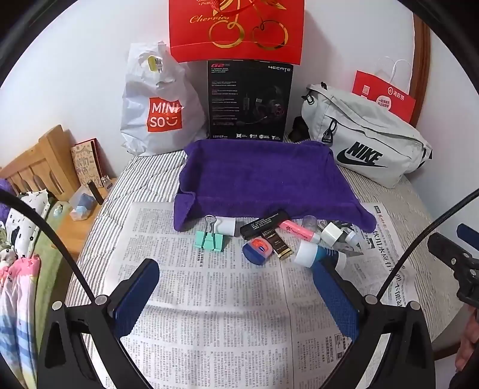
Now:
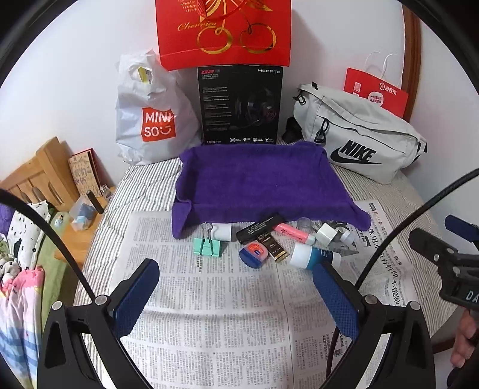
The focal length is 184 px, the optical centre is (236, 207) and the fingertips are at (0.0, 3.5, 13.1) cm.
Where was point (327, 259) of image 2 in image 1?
[330, 258]
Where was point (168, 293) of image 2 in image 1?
[166, 287]
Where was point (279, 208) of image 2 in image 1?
[284, 205]
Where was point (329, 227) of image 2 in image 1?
[334, 227]
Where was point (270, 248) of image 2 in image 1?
[275, 245]
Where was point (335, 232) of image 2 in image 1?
[341, 232]
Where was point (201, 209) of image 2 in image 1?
[205, 201]
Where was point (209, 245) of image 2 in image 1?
[211, 239]
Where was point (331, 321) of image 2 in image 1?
[333, 322]
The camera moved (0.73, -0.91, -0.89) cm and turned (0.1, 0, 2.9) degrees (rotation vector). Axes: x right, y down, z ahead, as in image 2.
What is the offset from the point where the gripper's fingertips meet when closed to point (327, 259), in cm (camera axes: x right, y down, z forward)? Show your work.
Same point in image 1: (330, 258)
Lens distortion: too large to triangulate
Depth by eye ≈ 23.1 cm
Right of the camera ≈ 12.9 cm
Down from the camera ≈ 7.3 cm
From the fingertips = (right, down, depth) - fingertips = (12.9, 7.3, 23.1) - (0.0, 3.5, 13.1) = (12.9, 3.8, 10.0) cm
If I closed now, would that point be between the fingertips? no
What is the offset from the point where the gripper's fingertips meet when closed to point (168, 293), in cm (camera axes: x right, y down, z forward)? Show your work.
Same point in image 1: (166, 287)
Lens distortion: too large to triangulate
Depth by eye ≈ 23.3 cm
Right of the camera ≈ -9.9 cm
Down from the camera ≈ 12.5 cm
From the fingertips = (right, down, depth) - fingertips = (-9.9, 12.5, 23.3) - (0.0, 3.5, 13.1) = (-9.9, 9.0, 10.2) cm
If I closed now, would that point be between the fingertips? no
